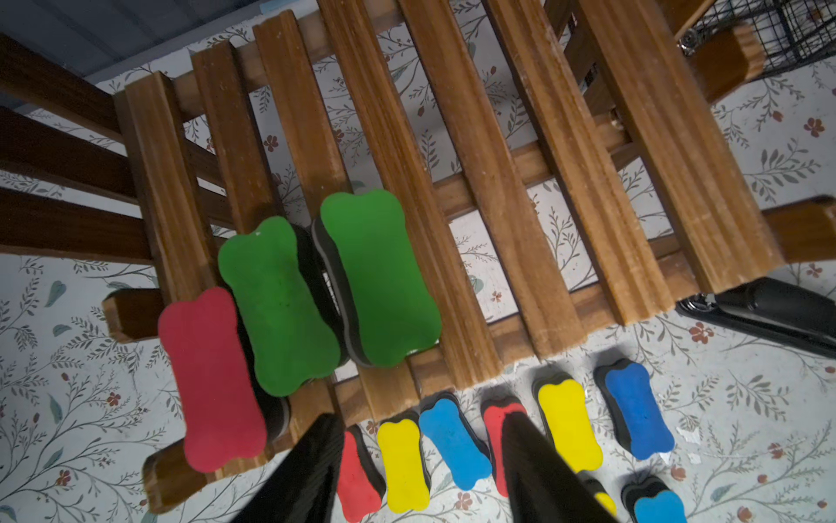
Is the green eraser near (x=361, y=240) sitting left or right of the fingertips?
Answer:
Left.
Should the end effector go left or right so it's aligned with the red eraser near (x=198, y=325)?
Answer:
Left.
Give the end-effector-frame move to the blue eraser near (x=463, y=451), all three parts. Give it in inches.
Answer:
Right by 1.6 inches, then down by 6.4 inches, then forward by 3.7 inches.
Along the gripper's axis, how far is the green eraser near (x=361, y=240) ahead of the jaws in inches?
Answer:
2.2 inches.
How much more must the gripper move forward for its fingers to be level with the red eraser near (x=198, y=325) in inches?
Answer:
1.7 inches.
